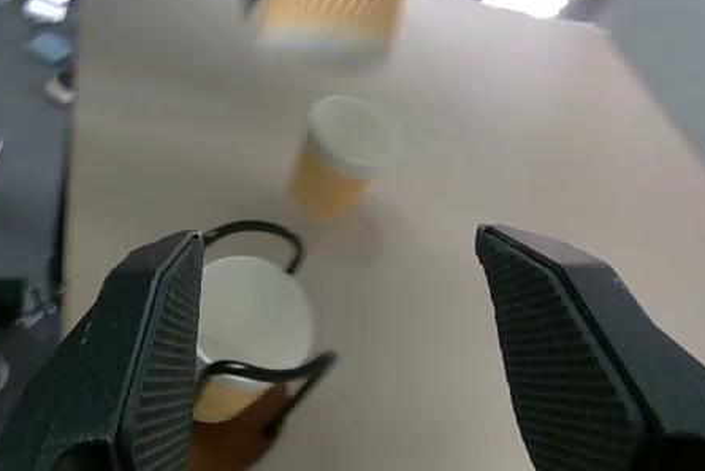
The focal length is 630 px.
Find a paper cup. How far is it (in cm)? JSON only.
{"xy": [350, 143], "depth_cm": 48.5}
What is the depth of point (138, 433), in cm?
6.5
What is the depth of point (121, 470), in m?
0.062
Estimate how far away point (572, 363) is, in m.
0.074
